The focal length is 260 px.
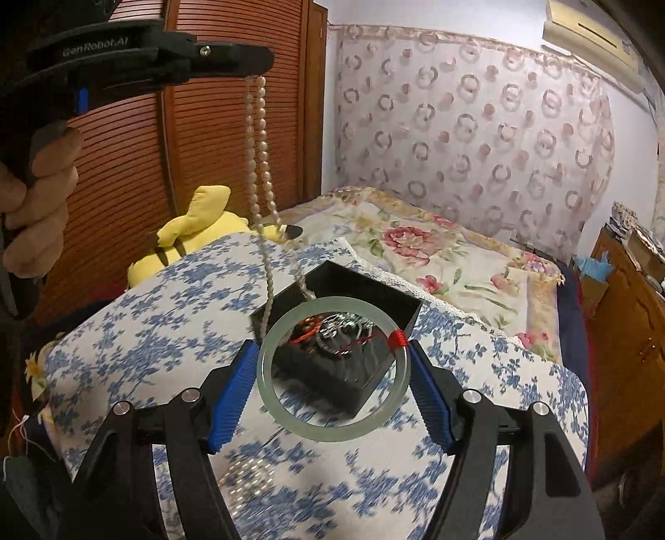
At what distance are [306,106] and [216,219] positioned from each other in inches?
33.20

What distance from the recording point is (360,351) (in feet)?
0.878

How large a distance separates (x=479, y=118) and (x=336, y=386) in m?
1.981

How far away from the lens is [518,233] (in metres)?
1.573

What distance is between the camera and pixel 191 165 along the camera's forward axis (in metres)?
0.756

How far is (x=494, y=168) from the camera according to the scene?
1457mm

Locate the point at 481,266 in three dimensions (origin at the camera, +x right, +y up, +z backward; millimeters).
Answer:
(624, 58, -937)

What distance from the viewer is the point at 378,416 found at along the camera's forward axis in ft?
0.305

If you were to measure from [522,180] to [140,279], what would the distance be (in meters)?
2.168

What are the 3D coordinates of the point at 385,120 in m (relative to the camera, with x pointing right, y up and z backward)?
(0.432, 1.279, -1.726)

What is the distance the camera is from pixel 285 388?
236mm

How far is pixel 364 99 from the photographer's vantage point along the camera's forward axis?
170.9cm

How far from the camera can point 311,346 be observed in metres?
0.271

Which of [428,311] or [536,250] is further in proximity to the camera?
[536,250]

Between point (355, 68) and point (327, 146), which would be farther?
point (327, 146)

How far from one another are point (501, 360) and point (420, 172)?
1.890m

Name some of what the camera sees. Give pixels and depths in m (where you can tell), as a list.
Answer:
- bangle [333,432]
- black box [399,305]: 0.274 m
- bead necklace [265,175]

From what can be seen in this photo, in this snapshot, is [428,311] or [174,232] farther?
[174,232]
